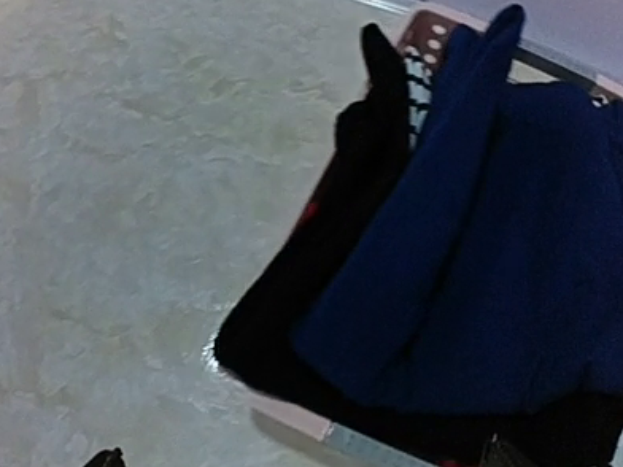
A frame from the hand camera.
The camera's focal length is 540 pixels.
Which is nearest the camera out of the point at (439, 115) and the point at (2, 205)?
a: the point at (2, 205)
b: the point at (439, 115)
b
Give the depth of the point at (560, 356) relative to the camera.
a: 48 cm
b: 25 cm
b
distance from camera to the point at (297, 173)?
a: 24 cm
b: 39 cm
b
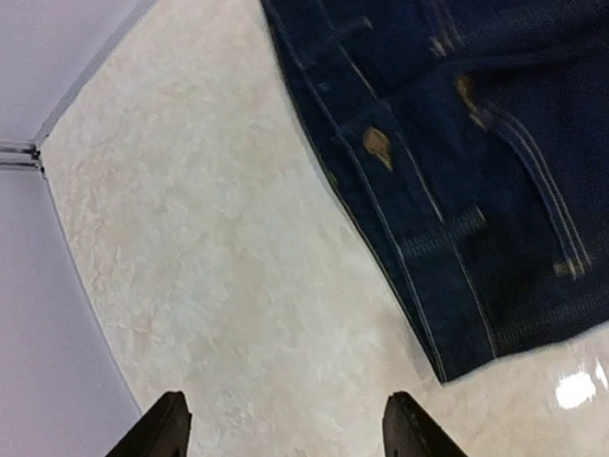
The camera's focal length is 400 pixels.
Which is nearest the camera out of the point at (546, 246) and the point at (31, 274)?
a: the point at (31, 274)
b: the point at (546, 246)
b
Give the depth of the point at (558, 252) relative to the camera.
a: 37 cm
b: 21 cm
b
distance from camera to the point at (388, 30)?
a: 46 cm
b: 24 cm
c: 6 cm
d: 12 cm
b
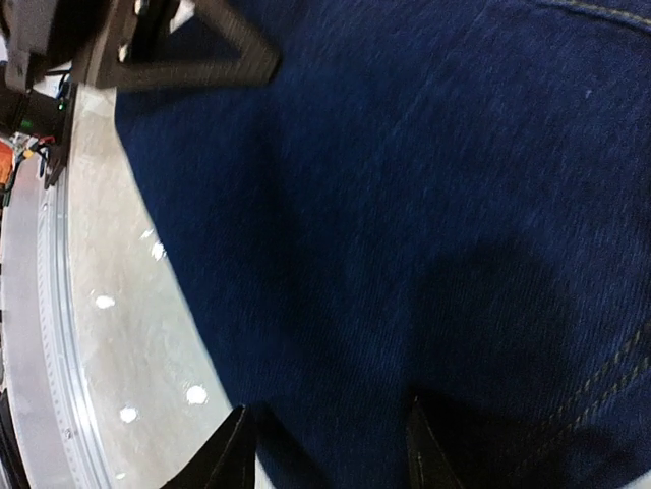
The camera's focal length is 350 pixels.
Which is nearest the camera out of the point at (211, 383) and the point at (434, 193)?
a: the point at (434, 193)
b: the point at (211, 383)
a
Give the depth of the point at (497, 205) relative to the camera.
a: 4 cm
b: 1 cm
c: 9 cm
d: 2 cm
c
distance from camera to the point at (363, 160)?
a: 19 cm
b: 11 cm
b
